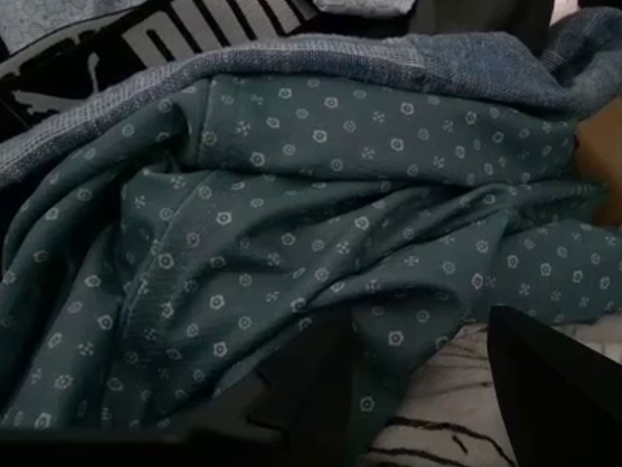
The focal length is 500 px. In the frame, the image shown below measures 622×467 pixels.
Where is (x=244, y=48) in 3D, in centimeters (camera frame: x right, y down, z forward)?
(-1.5, -4.4, 12.2)

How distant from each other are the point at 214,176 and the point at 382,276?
0.143ft

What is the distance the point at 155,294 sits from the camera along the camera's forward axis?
0.351 feet

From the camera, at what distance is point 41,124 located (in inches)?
4.92

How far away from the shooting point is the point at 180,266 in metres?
0.107

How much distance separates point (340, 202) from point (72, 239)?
0.060 meters

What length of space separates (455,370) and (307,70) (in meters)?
0.080

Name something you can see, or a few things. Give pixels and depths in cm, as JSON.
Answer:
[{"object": "teal dotted cloth", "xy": [321, 193], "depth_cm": 11.5}]

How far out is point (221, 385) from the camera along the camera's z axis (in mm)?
104

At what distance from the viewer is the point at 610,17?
165mm

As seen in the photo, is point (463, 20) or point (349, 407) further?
point (463, 20)

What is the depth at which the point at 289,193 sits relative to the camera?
0.115 m

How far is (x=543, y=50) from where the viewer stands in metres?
0.180

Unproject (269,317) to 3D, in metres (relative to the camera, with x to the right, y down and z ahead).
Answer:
(-0.008, 0.017, 0.103)

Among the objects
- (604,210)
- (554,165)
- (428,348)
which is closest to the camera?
(428,348)

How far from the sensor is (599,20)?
0.168 metres
